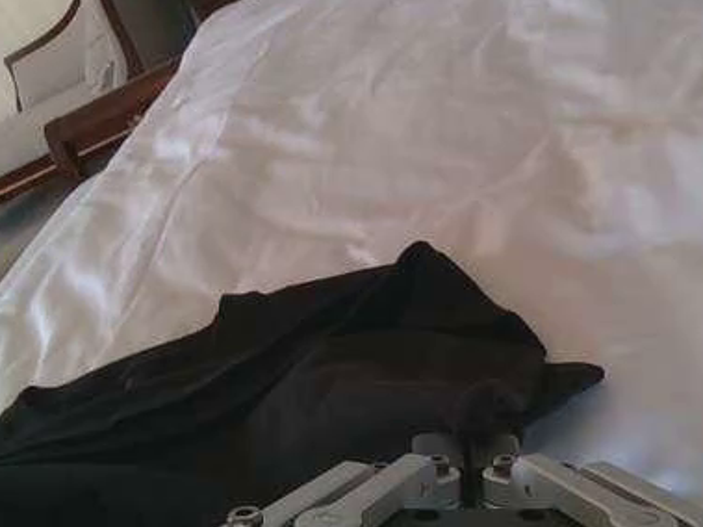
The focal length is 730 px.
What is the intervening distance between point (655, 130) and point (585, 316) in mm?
172

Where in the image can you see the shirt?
(306, 388)

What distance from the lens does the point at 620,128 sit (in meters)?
0.52

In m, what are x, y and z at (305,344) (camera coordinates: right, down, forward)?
(-0.026, 0.046, 0.419)

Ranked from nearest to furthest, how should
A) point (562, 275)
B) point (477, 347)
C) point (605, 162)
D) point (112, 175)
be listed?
point (477, 347), point (562, 275), point (605, 162), point (112, 175)

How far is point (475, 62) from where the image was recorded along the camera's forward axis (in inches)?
28.69

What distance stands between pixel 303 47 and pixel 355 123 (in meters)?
0.38

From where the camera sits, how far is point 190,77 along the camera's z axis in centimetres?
136.1

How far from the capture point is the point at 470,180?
568 millimetres

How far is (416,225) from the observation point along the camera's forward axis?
1.794 ft

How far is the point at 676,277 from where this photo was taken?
368mm

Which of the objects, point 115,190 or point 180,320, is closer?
point 180,320

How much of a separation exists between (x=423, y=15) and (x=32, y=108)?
11.054 feet

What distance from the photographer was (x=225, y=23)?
1.58 metres

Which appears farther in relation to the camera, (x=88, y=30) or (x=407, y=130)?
(x=88, y=30)

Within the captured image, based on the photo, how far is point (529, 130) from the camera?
0.59 metres

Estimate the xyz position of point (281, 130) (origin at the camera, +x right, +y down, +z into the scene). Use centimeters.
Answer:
(-7.9, -15.1, 84.6)

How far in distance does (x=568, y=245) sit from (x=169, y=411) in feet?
0.83
